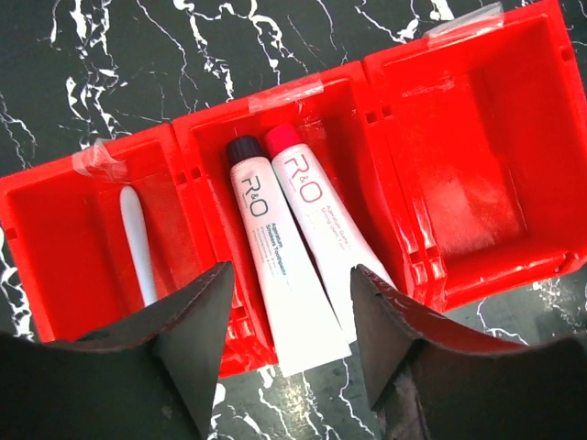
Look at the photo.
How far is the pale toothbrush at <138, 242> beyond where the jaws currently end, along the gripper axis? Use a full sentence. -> Measured along the approach axis, the fingertips are short of the pale toothbrush at <138, 242> by 8.3cm.
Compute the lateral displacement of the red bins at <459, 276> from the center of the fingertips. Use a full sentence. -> The left-right offset of the red bins at <459, 276> with respect to the end effector is 12.0cm right.
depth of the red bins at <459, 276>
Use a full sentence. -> In camera coordinates, the red bins at <459, 276> has a depth of 25.8cm.
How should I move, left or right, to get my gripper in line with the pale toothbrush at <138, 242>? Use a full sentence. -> Compared with the jaws, the pale toothbrush at <138, 242> is off to the left.
